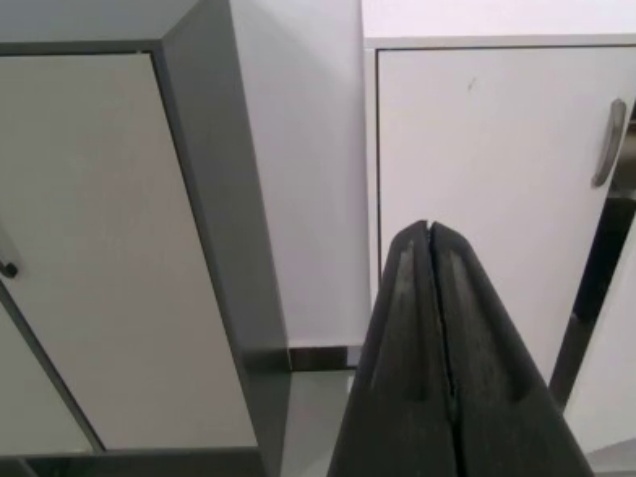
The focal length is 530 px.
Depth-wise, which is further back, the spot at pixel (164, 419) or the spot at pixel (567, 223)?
The spot at pixel (164, 419).
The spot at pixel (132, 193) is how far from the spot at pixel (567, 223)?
Roughly 0.444 meters.
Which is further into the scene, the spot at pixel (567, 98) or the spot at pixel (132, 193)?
The spot at pixel (132, 193).
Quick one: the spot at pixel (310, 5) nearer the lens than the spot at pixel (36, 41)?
No.
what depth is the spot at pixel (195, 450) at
Roughly 0.839 meters.
